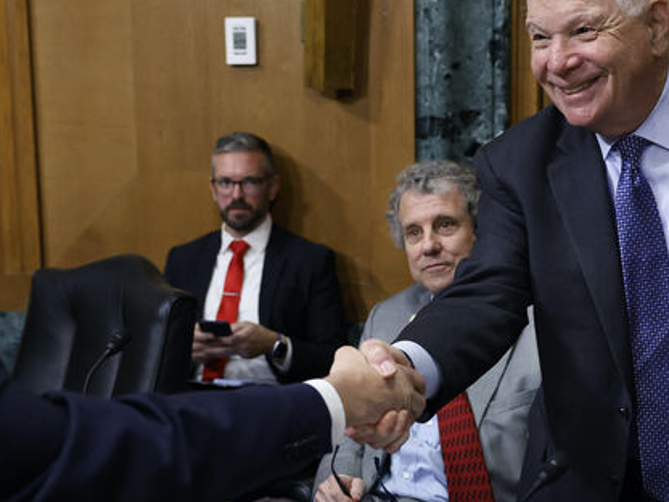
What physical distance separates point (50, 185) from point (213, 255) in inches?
35.5

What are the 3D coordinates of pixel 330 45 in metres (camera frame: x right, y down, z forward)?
(-0.01, -0.65, 3.34)

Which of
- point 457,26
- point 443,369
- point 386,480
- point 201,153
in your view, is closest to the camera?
point 443,369

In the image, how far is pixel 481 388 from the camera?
2359mm

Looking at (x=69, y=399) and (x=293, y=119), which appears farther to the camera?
(x=293, y=119)

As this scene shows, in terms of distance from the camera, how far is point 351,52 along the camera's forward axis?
3.38 meters

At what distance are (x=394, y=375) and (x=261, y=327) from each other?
1703 millimetres

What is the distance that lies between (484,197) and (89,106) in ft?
7.89

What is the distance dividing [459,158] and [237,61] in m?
0.91

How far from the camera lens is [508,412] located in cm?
231

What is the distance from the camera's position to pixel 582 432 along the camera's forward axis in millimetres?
1782

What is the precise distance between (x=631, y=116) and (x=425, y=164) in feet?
3.47

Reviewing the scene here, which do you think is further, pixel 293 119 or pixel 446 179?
pixel 293 119

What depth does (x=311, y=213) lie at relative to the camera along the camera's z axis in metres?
3.64

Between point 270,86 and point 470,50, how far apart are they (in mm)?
768

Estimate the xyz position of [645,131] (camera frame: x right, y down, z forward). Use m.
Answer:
(0.55, -0.21, 1.82)

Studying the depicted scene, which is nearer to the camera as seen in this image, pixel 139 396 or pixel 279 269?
pixel 139 396

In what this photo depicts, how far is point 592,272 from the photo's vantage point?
5.79 feet

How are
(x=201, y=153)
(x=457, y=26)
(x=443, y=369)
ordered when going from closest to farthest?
1. (x=443, y=369)
2. (x=457, y=26)
3. (x=201, y=153)

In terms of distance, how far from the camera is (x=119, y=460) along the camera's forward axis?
0.94 meters

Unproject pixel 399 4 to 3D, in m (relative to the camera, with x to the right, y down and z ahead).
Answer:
(0.21, -0.79, 3.35)

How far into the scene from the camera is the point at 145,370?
2.57 meters

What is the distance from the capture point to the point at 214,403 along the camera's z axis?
1.08 m
